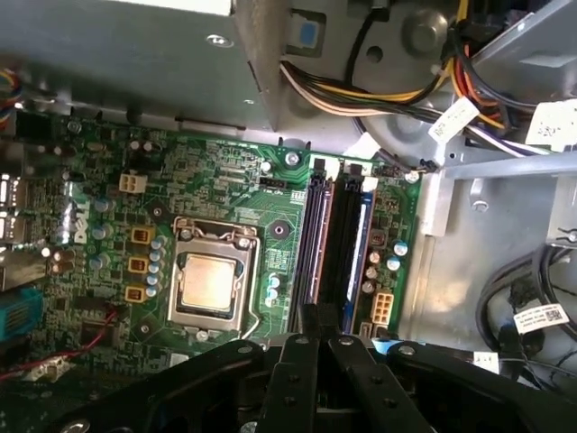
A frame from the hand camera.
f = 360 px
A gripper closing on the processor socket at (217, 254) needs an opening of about 2.0 inches.
